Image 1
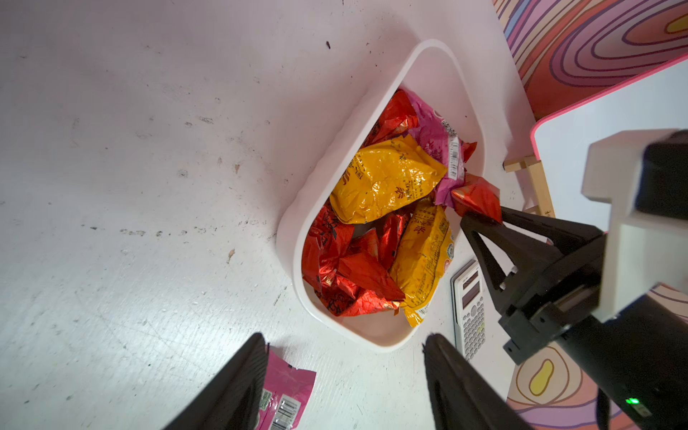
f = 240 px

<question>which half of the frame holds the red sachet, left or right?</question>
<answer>right</answer>
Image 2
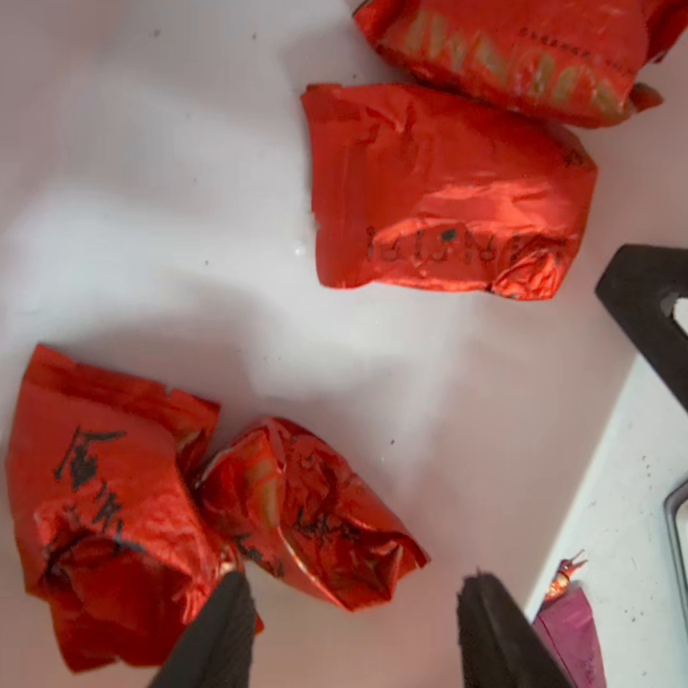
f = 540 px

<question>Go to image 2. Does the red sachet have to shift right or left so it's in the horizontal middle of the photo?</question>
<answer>left</answer>
